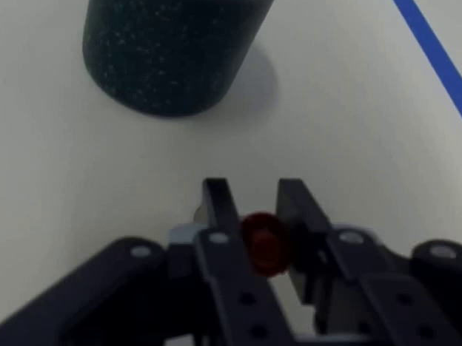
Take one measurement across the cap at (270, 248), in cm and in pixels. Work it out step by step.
True size ~ 1.8 cm
Edges: (259, 212), (279, 273)
Size in pixels = sqrt((279 - 259)**2 + (273 - 212)**2) = 64 px
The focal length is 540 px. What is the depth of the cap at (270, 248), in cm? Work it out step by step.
Distance from the camera = focal length * true size / size in pixels = 540 * 1.8 / 64 = 15.2 cm
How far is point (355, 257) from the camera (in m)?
0.119
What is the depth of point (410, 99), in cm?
38.3
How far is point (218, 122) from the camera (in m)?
0.316
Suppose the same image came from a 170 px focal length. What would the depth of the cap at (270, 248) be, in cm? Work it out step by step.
Distance from the camera = focal length * true size / size in pixels = 170 * 1.8 / 64 = 4.8 cm
